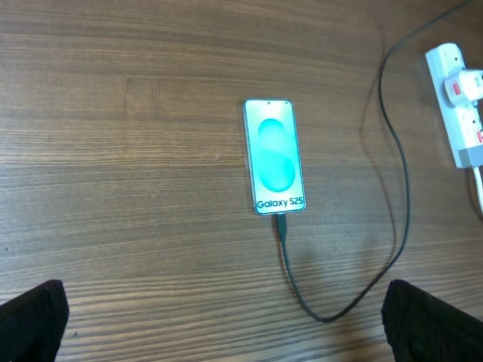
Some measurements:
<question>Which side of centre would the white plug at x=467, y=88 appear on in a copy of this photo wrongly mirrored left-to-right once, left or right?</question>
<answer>left</answer>
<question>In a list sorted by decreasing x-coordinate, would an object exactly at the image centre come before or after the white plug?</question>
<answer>after</answer>
